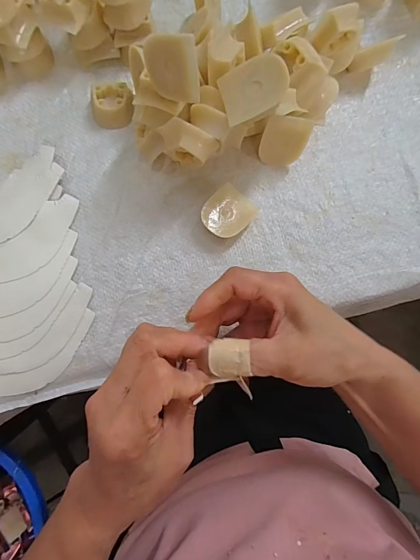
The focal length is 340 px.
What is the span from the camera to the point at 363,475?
0.358 m

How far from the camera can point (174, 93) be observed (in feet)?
0.780

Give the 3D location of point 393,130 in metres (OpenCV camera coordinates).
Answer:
(0.176, -0.144, 0.340)

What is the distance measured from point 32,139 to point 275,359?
287 mm

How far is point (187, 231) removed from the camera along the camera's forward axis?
30.6 centimetres

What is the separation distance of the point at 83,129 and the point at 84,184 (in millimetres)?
55

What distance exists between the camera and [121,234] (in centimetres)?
29.7

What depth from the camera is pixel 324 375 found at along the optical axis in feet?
0.682

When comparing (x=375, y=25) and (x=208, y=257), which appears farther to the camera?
(x=375, y=25)

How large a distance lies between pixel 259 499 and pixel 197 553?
5.8 centimetres

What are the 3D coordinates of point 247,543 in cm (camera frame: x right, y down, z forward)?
(2.5, 17.8, 22.7)

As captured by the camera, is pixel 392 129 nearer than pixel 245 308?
No

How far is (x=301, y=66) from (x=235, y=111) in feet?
0.230

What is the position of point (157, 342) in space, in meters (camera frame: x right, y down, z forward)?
(-0.030, 0.036, 0.191)

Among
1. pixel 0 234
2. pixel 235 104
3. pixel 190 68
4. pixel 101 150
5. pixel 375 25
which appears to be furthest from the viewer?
pixel 375 25

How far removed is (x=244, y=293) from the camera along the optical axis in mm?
210

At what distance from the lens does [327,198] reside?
0.324 m

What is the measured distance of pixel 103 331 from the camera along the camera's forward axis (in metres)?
0.281

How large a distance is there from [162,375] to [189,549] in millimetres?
153

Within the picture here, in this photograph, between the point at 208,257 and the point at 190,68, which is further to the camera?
the point at 208,257

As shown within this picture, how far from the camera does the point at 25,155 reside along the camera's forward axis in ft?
0.979

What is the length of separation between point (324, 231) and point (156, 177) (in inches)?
6.37

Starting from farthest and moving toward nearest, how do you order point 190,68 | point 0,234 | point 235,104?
1. point 0,234
2. point 235,104
3. point 190,68
